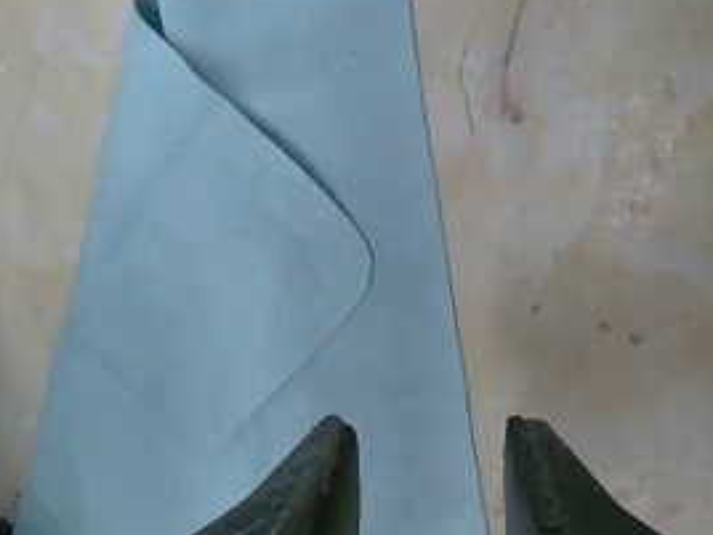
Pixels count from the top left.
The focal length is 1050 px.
- Can you see whether the spot at pixel (301, 485) or the spot at pixel (211, 357) is farther from the camera?
- The spot at pixel (211, 357).
- With the spot at pixel (397, 35) as zero, what's the depth of the spot at pixel (126, 515), in inches? Round it. Write numbers in words.
- Two inches.
- Distance of the spot at pixel (78, 65) from the lens, in inches? Round it. Write numbers in words.
- Nine inches.
- am i right that the spot at pixel (89, 432) is further from camera than the spot at pixel (530, 512)
Answer yes or no.
- Yes.
- How long would a straight line from the spot at pixel (530, 512) to the spot at pixel (126, 515) be, in inches? Round it. Write numbers in words.
- Six inches.
